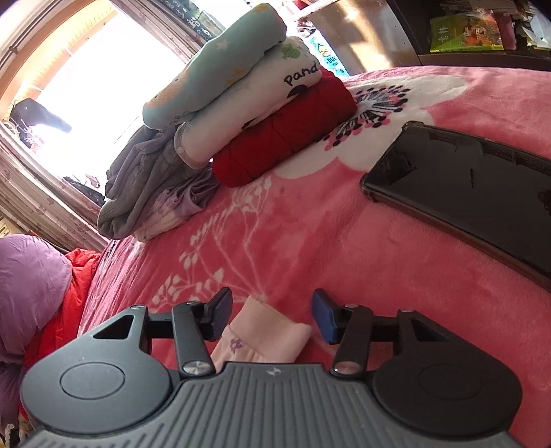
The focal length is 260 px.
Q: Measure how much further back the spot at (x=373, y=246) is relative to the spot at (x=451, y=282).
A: around 1.8 inches
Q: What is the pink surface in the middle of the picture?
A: Bed
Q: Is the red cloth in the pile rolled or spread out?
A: Rolled
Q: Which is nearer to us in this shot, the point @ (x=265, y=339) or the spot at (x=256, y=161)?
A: the point @ (x=265, y=339)
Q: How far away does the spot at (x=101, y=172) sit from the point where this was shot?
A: around 109.5 inches
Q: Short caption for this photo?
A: Rolled cloths on a pink bed
